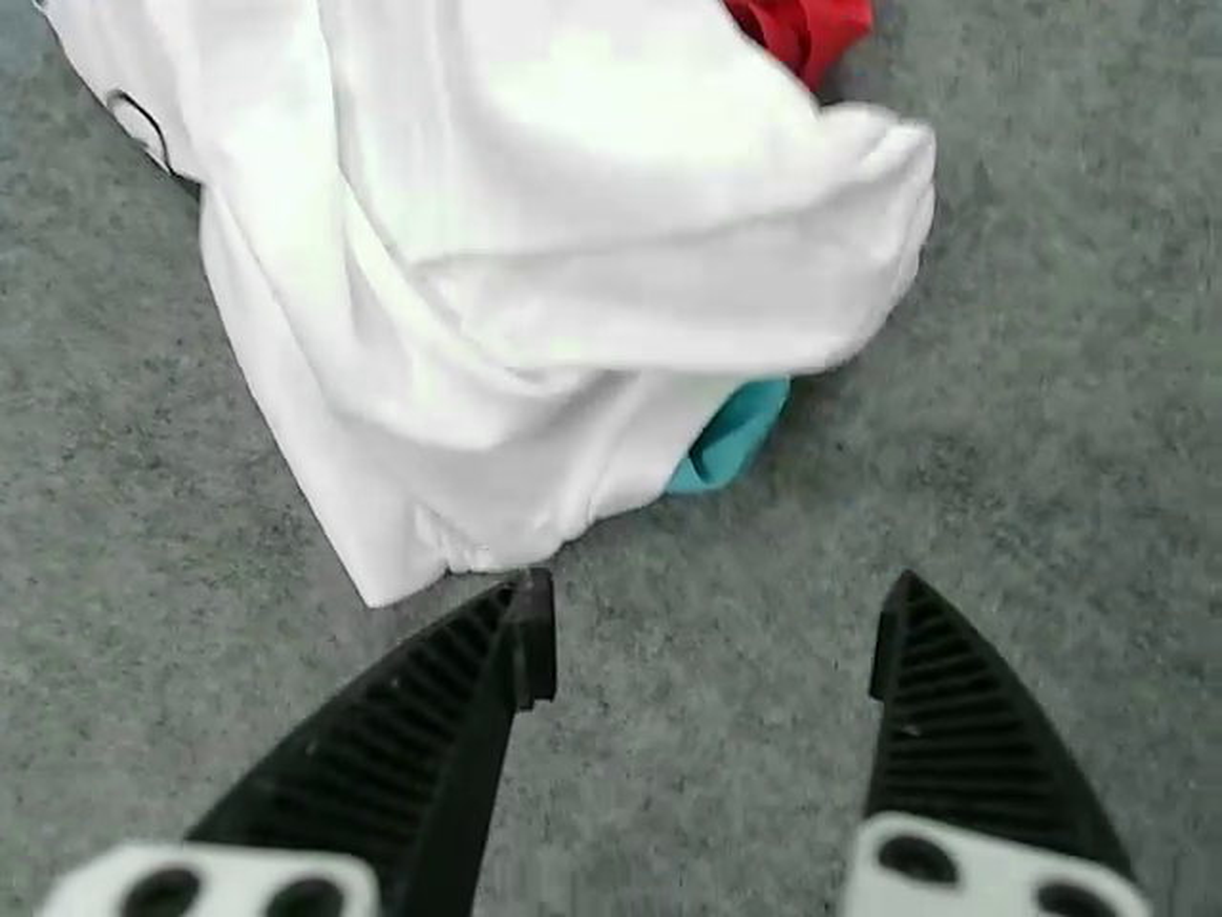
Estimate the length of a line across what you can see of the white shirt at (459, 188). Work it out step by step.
Actual size ≈ 15.9 cm
Edges: (222, 319), (743, 33)
Size in the image = √((743 − 222)² + (319 − 33)²) = 594 px
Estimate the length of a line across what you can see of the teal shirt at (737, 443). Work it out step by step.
Actual size ≈ 1.5 cm
Edges: (711, 423), (753, 455)
Size in the image = √((753 − 711)² + (455 − 423)²) = 53 px
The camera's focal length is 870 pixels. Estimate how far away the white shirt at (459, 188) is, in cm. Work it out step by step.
Distance from the camera = focal length × actual size / size in the image = 870 × 15.9 / 594 = 23.3 cm
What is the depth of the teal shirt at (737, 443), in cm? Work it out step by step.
Distance from the camera = focal length × actual size / size in the image = 870 × 1.5 / 53 = 24.6 cm
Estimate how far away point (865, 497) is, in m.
0.271
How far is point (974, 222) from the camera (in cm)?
26.6
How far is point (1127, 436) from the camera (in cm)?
26.8
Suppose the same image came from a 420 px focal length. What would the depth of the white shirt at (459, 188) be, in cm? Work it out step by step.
Distance from the camera = focal length × actual size / size in the image = 420 × 15.9 / 594 = 11.2 cm
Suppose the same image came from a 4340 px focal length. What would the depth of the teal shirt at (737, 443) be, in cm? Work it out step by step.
Distance from the camera = focal length × actual size / size in the image = 4340 × 1.5 / 53 = 122.8 cm
